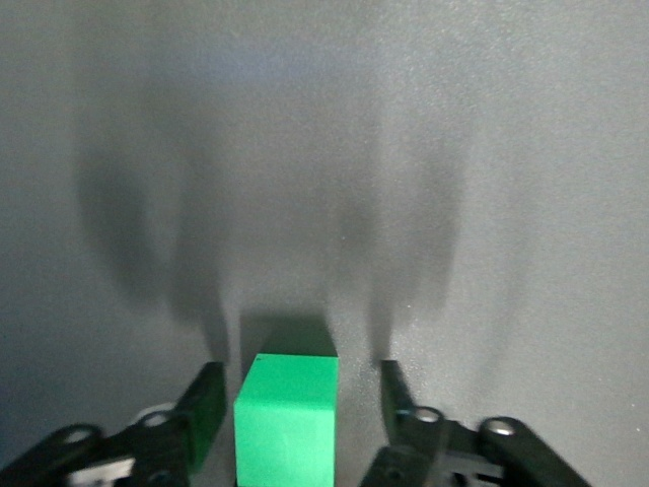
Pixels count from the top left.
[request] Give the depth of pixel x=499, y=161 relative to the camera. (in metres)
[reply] Depth: 0.144 m.
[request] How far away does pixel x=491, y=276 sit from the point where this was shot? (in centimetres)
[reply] Depth: 15.4 cm.
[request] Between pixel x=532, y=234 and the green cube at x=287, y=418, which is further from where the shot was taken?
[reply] Pixel x=532, y=234 is farther.
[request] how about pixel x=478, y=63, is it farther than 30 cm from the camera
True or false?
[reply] false
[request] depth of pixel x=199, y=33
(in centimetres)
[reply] Looks like 13.8 cm.
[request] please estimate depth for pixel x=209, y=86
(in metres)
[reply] Somewhere near 0.142 m.
